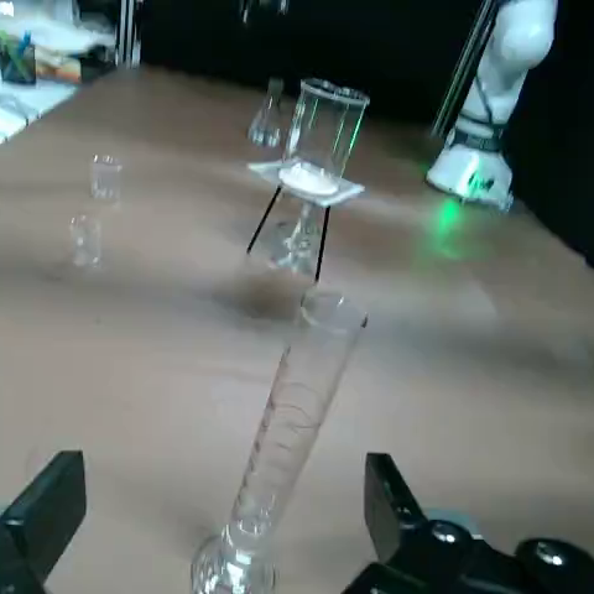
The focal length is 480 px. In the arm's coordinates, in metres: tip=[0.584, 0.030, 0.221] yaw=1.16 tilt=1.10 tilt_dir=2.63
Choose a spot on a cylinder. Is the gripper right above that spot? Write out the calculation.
Cylinder: pixel (288, 421)
Where the gripper would land: below the picture
Error right in the picture ≈ 0.035 m
Error up in the picture ≈ 0.065 m
Picture right, in the arm's axes = (cos(yaw), sin(yaw)) = (cos(1.16), sin(1.16)) = (0.399, 0.917)
Picture up, in the arm's axes = (-sin(yaw), cos(yaw)) = (-0.917, 0.399)
Move = error right × picture right + error up × picture up = 0.035 × (0.399, 0.917) + 0.065 × (-0.917, 0.399) = (-0.046, 0.058) m
Goal = tip + move = (0.584, 0.030) + (-0.046, 0.058) = (0.538, 0.088) m
Length of the move = √((-0.046)² + 0.058²) = 0.074 m
Lined up (within 0.02 m)? 0.074 ≥ 0.02, so no
